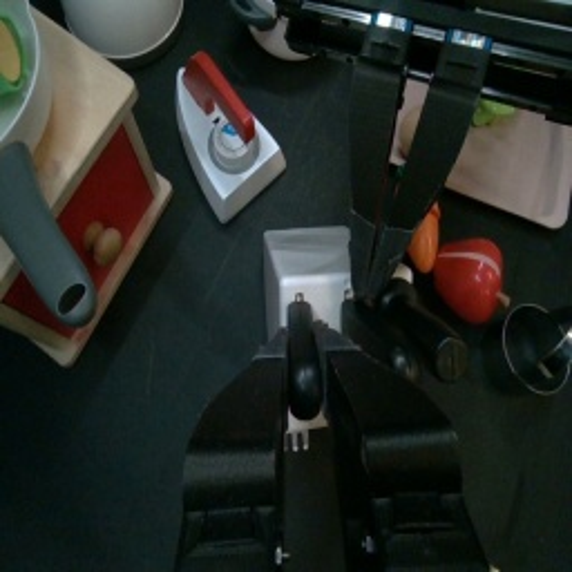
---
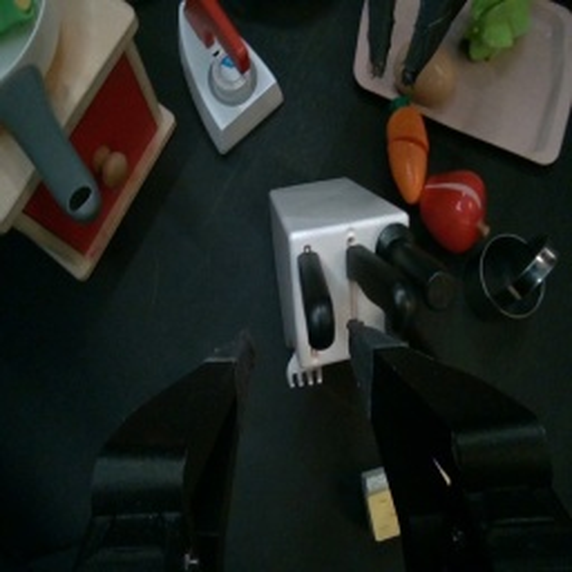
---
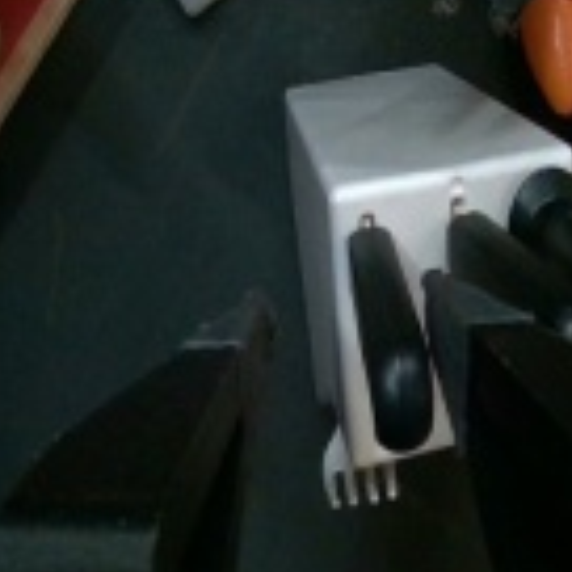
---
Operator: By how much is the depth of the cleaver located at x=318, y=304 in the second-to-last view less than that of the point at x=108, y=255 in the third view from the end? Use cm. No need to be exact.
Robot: 9
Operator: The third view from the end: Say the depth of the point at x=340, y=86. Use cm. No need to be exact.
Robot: 34
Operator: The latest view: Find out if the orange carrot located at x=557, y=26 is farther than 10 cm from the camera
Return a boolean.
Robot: true
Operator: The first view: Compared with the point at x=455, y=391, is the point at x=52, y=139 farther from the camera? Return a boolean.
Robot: false
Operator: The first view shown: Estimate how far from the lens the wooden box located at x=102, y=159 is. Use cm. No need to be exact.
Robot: 22
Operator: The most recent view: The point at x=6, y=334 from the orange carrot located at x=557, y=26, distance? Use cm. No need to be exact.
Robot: 25
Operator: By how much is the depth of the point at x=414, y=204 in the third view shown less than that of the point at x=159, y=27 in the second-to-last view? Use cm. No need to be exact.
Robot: 18
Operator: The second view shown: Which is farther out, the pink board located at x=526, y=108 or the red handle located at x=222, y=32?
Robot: pink board
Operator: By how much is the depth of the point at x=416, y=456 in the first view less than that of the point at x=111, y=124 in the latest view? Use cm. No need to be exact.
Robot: 23
